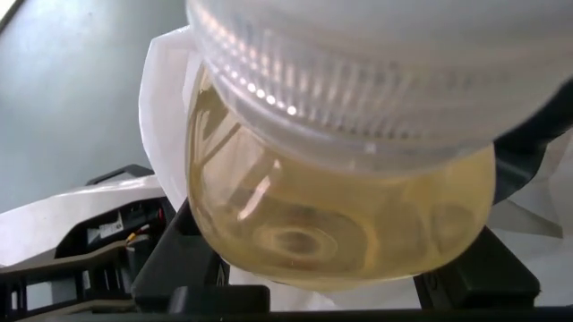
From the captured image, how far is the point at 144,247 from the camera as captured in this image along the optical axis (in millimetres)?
694

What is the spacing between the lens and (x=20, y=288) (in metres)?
0.535

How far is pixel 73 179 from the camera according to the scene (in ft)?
3.323

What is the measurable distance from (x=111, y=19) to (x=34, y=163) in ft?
2.506

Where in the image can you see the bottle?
[340, 206]

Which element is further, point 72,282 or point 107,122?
point 107,122

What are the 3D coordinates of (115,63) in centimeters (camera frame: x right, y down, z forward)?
(-73.1, -41.7, 125.6)

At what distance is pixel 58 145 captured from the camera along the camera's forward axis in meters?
1.074

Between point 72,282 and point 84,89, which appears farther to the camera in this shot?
point 84,89

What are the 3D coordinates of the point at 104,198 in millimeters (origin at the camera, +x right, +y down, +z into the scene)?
(-459, 100, 737)

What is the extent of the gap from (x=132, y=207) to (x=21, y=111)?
827 mm

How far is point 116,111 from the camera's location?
1145mm

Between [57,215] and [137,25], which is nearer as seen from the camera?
[57,215]

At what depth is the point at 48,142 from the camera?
107.7 cm

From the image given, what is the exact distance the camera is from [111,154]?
1.059 metres

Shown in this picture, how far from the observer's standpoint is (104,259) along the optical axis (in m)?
0.655

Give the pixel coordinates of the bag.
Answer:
[166, 116]

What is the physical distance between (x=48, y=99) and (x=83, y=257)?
86.4 centimetres

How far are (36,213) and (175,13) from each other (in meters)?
1.068
